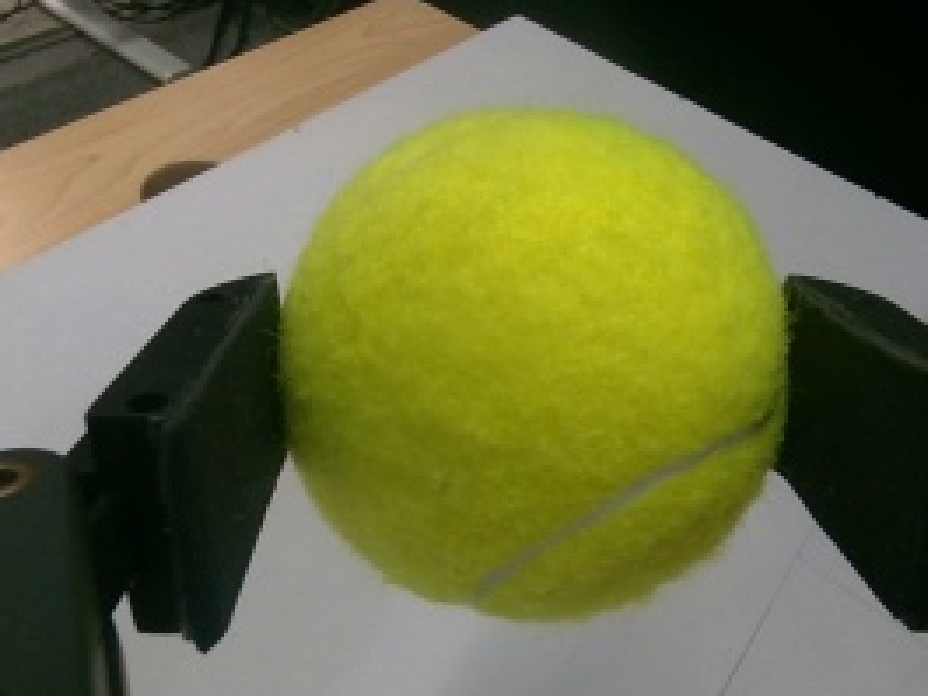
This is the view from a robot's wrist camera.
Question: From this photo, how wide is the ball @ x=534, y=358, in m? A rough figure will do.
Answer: 0.07 meters

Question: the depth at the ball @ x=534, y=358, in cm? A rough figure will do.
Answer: 9 centimeters

